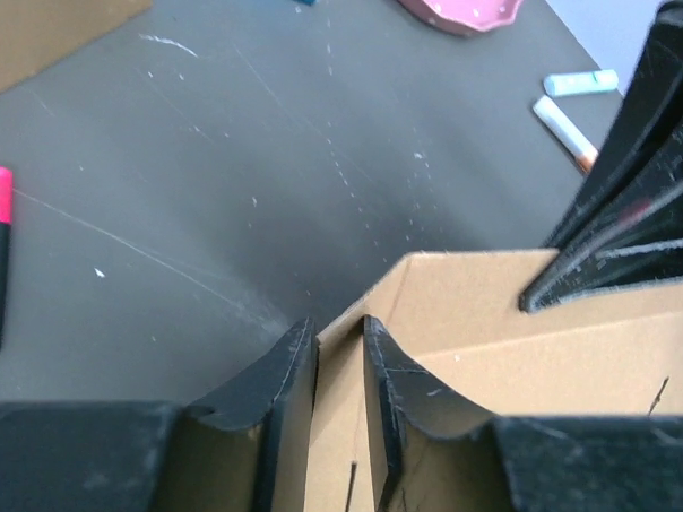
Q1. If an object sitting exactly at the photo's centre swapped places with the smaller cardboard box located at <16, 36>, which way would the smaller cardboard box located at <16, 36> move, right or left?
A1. right

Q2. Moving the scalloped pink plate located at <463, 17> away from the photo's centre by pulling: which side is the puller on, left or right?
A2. right

